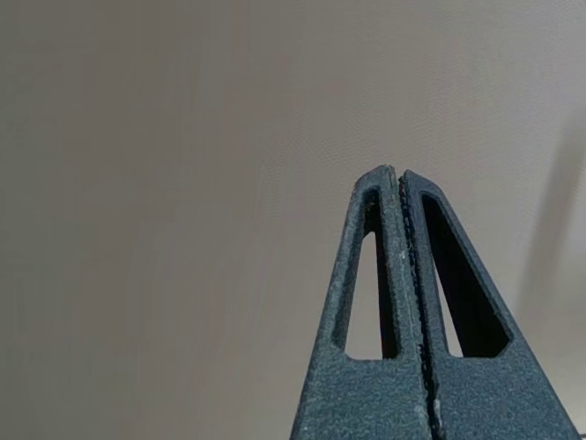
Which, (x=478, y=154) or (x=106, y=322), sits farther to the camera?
(x=106, y=322)

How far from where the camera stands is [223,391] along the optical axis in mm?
712

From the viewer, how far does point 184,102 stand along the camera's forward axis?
1.484 ft

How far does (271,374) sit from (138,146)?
1.109ft

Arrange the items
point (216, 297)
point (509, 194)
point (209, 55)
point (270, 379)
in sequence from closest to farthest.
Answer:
1. point (209, 55)
2. point (509, 194)
3. point (216, 297)
4. point (270, 379)

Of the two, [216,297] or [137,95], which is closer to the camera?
[137,95]

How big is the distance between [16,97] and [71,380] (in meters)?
0.375

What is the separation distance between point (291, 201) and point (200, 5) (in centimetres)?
18.5

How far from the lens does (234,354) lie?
667 millimetres

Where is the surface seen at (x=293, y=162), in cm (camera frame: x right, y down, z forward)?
(0.1, -4.8, 48.7)

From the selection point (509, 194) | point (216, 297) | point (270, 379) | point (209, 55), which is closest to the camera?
point (209, 55)

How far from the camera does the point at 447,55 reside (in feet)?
1.382

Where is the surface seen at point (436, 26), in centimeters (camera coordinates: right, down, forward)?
(10.4, -14.1, 40.6)

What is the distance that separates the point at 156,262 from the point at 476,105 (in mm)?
329

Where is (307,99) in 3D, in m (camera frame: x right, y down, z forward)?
(0.012, -0.094, 0.447)

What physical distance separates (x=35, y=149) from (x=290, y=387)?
0.404m

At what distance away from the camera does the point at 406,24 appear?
0.406m

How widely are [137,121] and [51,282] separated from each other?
0.218 m

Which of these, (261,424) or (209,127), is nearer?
(209,127)

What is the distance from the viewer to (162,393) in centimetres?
71.5

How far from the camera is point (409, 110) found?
453mm

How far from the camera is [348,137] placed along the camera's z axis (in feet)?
1.543

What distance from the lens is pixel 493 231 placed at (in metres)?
0.539
